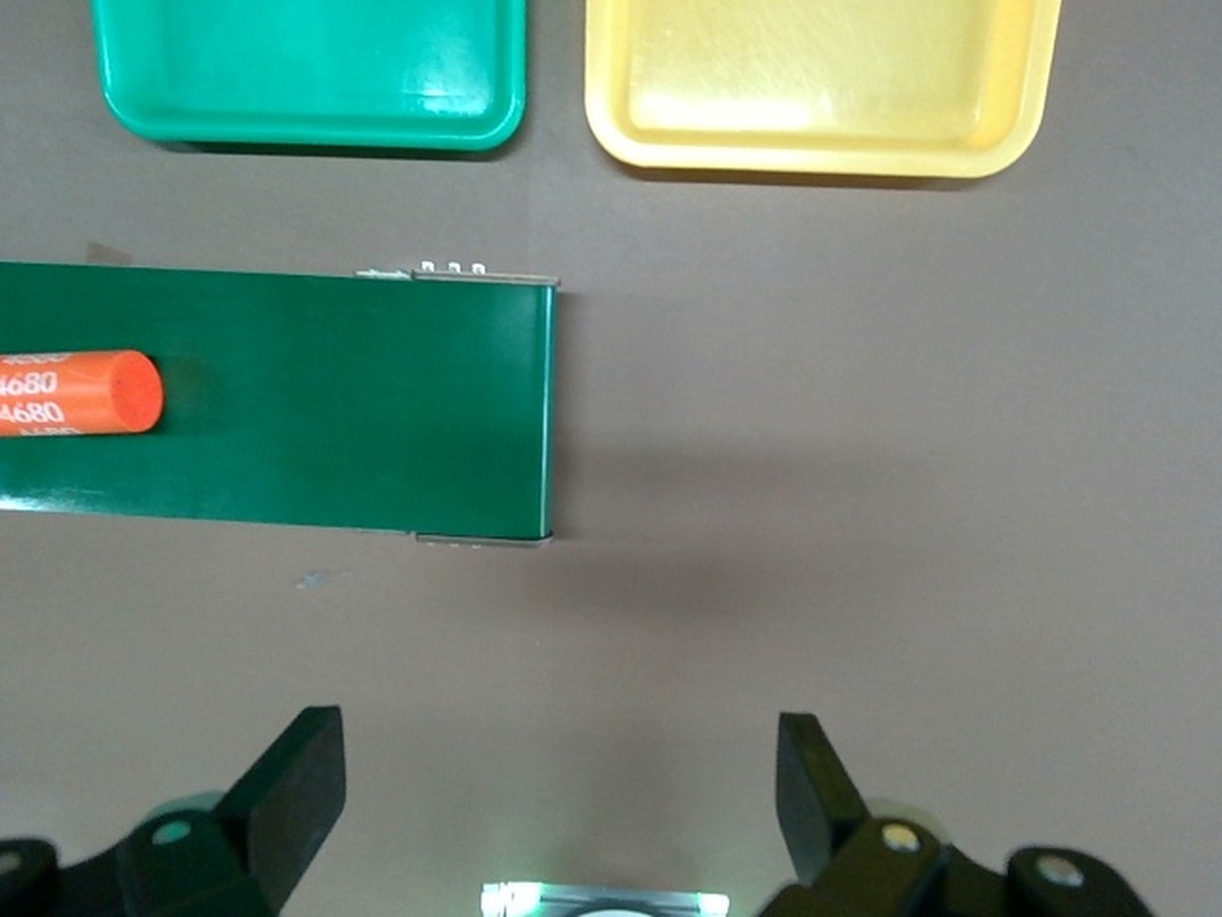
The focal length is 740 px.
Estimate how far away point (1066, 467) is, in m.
0.50
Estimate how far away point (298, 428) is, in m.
0.43
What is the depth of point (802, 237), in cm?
46.8
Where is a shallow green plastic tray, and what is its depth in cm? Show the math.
Position in the image: (426, 75)
Endpoints: (100, 75), (524, 75)
Apparent size = 524 − 100 = 424 px
Real size ≈ 25.3 cm
Distance = focal length × real size / apparent size = 740 × 25.3 / 424 = 44.2 cm
